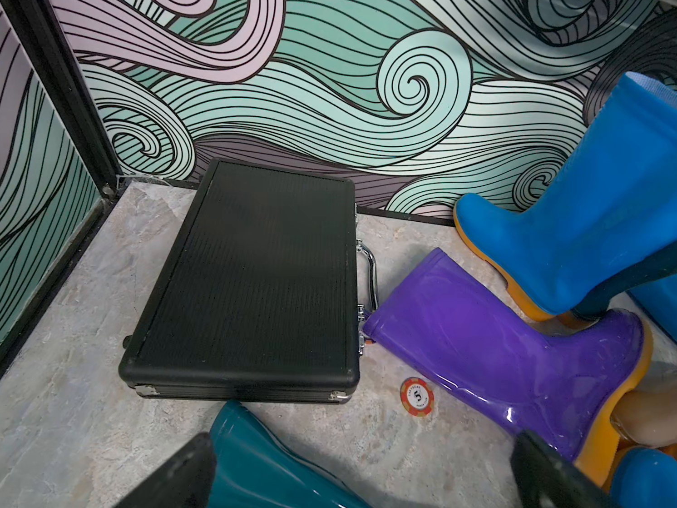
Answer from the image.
Give the depth of the spot at pixel 523,373 relative to the camera. Measure in inches. Roughly is fine. Number only.
13

What is the depth value of the spot at pixel 99,44 (inches)? Roughly is fine. Number only.
16

Pick the nearer of the spot at pixel 177,281 and the spot at pixel 321,54.
spot at pixel 177,281

depth of the spot at pixel 461,72
Measure in inches. Roughly is fine. Number only.
16

